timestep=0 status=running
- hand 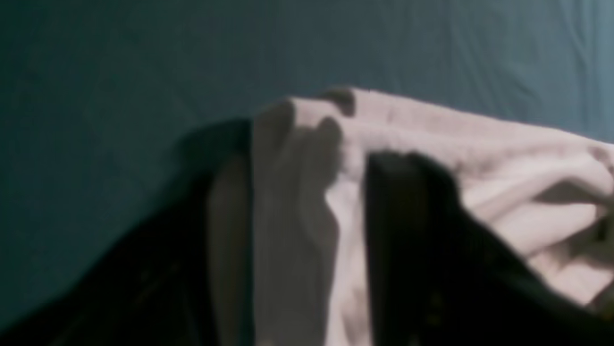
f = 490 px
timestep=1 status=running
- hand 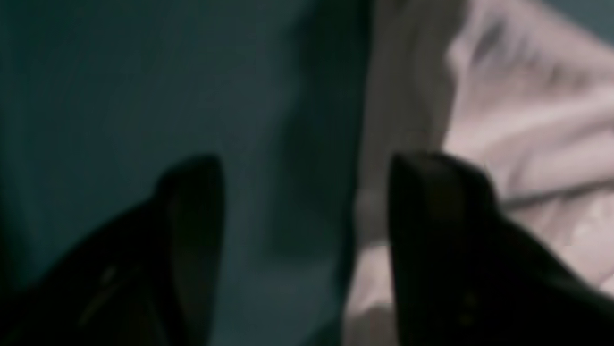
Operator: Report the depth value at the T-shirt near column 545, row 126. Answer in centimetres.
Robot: 26.8 cm.
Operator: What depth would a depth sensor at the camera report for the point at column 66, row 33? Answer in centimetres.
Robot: Estimated at 12.1 cm.
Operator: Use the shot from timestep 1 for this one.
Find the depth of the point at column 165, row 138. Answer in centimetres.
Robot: Roughly 13.9 cm.
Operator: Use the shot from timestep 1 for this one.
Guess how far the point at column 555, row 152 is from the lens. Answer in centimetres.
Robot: The point at column 555, row 152 sits about 27.9 cm away.
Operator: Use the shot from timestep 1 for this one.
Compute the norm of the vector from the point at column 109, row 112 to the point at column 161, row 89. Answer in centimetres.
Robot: About 1.6 cm apart.
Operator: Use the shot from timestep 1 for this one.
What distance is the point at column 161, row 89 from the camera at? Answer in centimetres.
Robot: The point at column 161, row 89 sits about 13.8 cm away.
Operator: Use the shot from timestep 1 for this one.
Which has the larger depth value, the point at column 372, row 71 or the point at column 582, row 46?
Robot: The point at column 582, row 46.
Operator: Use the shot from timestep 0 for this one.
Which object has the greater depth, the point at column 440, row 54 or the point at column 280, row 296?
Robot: The point at column 440, row 54 is farther.
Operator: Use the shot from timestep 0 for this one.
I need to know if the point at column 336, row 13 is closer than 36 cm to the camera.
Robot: Yes.
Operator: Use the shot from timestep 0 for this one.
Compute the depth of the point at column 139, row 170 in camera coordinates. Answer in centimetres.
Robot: About 15.2 cm from the camera.
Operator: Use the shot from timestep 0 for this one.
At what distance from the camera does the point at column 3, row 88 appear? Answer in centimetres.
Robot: I'd estimate 12.8 cm.
